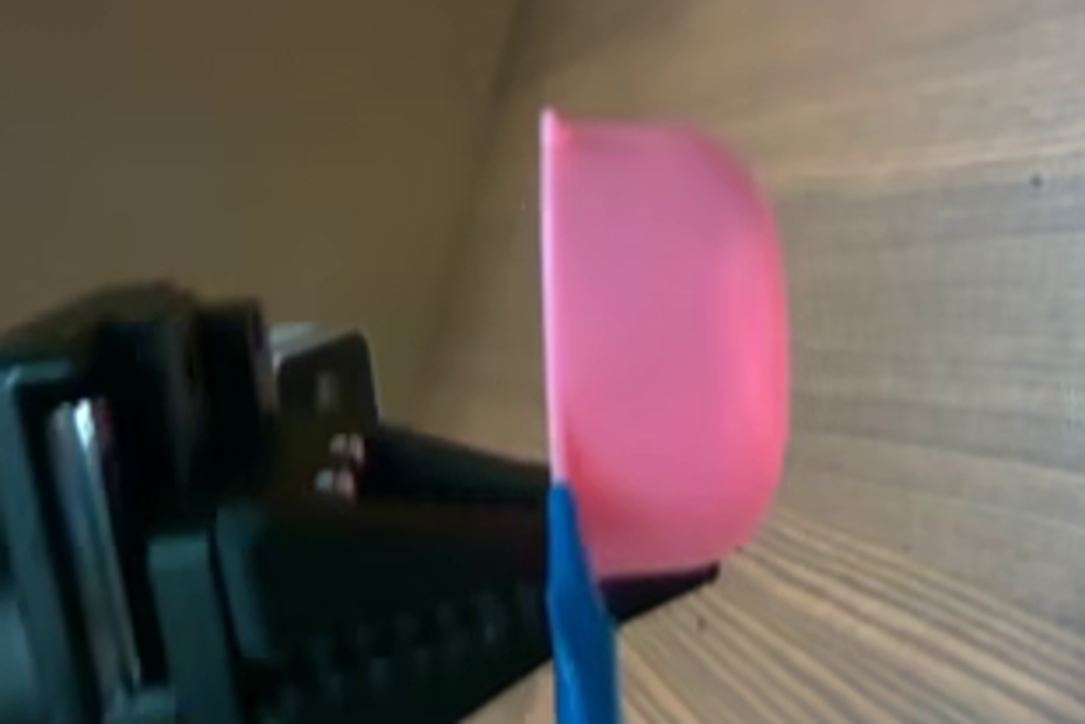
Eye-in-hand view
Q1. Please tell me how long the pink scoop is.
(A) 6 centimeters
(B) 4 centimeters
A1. A

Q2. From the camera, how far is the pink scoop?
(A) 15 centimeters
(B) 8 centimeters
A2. A

